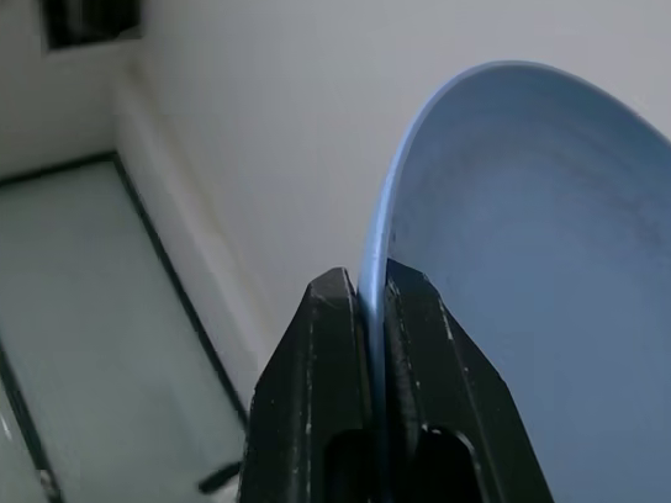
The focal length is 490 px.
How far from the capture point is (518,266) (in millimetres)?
145

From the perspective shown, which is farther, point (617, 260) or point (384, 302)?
point (617, 260)

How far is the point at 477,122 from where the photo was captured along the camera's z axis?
13.6 cm

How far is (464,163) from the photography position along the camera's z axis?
0.442 ft

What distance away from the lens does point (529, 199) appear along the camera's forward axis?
0.156 meters

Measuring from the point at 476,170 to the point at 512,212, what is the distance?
0.065 ft

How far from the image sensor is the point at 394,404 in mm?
67

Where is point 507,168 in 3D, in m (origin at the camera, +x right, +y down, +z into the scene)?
(0.052, -0.025, 0.150)

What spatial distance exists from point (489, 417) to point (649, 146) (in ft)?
0.536

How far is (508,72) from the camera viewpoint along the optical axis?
13.9 cm

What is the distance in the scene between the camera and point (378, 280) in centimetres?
7.7

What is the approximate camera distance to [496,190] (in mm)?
145

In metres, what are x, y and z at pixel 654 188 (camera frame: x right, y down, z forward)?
(0.119, -0.024, 0.187)

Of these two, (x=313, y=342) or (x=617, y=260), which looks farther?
(x=617, y=260)

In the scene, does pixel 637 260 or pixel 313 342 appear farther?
pixel 637 260

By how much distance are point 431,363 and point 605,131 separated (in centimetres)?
14.8

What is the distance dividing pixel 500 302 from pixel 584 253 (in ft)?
0.161

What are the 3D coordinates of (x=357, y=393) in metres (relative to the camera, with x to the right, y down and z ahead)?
(0.003, 0.018, 0.063)

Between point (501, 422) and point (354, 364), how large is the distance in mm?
20

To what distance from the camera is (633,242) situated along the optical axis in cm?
18.4
